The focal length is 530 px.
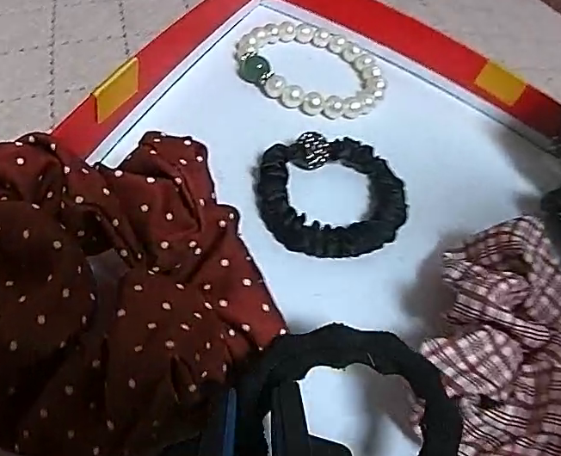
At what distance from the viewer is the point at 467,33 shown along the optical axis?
12.92 inches

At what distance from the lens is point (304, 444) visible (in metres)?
0.093

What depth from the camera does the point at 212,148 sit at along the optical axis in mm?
191

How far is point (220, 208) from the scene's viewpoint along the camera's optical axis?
0.143m

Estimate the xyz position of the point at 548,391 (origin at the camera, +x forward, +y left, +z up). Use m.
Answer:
(0.132, -0.077, -0.045)

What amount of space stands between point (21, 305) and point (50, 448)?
0.108 ft

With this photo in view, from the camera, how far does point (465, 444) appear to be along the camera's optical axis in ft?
0.422

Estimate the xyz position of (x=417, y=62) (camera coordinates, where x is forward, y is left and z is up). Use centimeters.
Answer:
(26.1, -7.2, 8.7)

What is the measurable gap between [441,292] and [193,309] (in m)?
0.100

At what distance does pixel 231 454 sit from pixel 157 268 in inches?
1.93

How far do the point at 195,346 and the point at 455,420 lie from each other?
65 millimetres

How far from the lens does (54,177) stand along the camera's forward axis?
11.4cm

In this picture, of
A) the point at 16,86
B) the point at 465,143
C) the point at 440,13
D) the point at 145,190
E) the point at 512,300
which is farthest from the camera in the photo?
the point at 440,13

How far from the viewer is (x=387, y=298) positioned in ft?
0.569

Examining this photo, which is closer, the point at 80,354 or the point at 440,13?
the point at 80,354

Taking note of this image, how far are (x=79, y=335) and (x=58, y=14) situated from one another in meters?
0.192

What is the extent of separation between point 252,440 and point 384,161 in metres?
0.125

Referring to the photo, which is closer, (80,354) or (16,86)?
(80,354)

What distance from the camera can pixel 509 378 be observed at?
132 millimetres

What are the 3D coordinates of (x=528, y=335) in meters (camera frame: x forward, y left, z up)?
(0.140, -0.072, -0.030)

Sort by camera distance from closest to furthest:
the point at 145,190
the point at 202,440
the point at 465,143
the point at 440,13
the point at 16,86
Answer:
the point at 202,440 < the point at 145,190 < the point at 16,86 < the point at 465,143 < the point at 440,13

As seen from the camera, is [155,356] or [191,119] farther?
[191,119]

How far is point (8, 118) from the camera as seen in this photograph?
18.4cm
